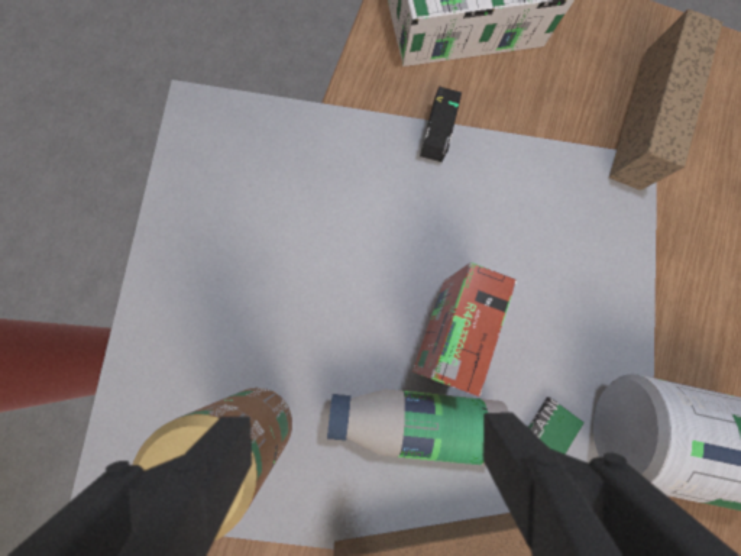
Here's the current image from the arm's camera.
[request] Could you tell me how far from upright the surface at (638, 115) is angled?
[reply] 0 deg
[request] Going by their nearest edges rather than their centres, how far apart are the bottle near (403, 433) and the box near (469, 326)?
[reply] 5 millimeters
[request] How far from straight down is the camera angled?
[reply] 10 deg
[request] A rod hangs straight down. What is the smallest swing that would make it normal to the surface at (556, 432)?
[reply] 0 deg
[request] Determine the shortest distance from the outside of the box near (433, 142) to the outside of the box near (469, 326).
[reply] 100 millimeters
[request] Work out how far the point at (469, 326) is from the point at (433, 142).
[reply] 154 millimeters
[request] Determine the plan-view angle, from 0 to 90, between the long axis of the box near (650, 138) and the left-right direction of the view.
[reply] 69 deg
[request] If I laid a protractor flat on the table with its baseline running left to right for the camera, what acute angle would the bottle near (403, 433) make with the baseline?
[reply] 6 deg
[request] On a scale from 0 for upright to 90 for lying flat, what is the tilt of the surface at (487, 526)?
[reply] 2 deg
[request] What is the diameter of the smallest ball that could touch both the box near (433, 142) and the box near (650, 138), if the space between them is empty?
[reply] 141 millimeters
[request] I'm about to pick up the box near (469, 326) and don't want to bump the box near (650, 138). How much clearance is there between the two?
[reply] 153 millimeters
